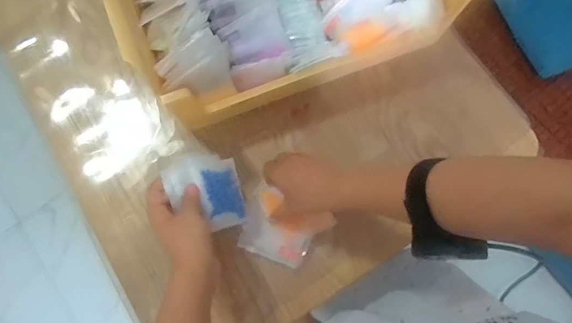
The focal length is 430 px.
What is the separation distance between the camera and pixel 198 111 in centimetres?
55.1

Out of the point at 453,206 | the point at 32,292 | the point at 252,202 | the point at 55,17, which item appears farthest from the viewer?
the point at 32,292

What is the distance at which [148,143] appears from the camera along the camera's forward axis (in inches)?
24.31

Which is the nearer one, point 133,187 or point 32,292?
point 133,187

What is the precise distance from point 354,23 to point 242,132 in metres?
0.219

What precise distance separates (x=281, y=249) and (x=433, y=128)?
0.905ft

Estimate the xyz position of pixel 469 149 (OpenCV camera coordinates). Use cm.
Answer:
(25.7, -1.6, 61.3)

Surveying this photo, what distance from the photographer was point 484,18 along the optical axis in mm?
960

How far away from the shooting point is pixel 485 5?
95.8 centimetres

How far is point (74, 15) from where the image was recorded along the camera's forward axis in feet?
2.179

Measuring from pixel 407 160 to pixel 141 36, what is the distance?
389 millimetres

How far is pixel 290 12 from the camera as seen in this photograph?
0.608 metres

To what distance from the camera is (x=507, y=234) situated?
346 millimetres

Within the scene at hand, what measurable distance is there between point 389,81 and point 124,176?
1.341ft

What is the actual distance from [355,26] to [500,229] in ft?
1.181

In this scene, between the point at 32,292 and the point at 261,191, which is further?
the point at 32,292

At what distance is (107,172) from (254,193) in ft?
0.671

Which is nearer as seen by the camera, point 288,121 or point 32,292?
point 288,121

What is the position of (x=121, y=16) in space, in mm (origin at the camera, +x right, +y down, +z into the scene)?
(-193, -170, 505)

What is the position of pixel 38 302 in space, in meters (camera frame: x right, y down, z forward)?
(-0.731, 0.416, 1.273)

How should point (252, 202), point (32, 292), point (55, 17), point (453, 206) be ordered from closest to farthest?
point (453, 206) → point (252, 202) → point (55, 17) → point (32, 292)

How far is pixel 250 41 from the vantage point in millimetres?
583

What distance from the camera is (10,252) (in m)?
1.298
